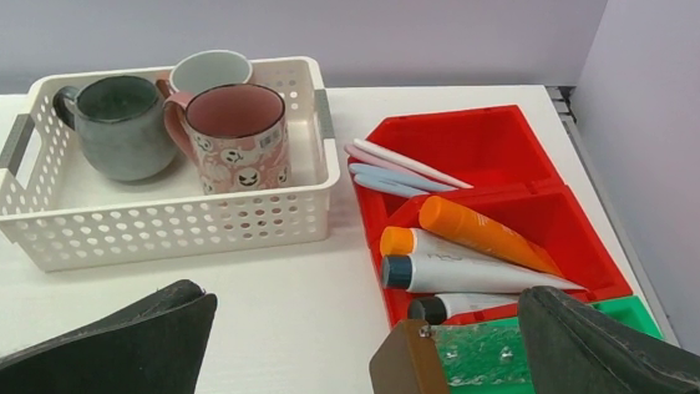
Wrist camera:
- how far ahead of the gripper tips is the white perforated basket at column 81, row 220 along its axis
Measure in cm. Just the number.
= 20.6
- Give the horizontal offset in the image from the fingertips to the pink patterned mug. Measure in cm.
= left 12.5
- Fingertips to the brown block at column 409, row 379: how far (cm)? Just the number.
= 17.9
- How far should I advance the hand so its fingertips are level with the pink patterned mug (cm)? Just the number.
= 27.9
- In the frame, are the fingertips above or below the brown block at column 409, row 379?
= above
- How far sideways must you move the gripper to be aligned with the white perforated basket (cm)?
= left 24.0
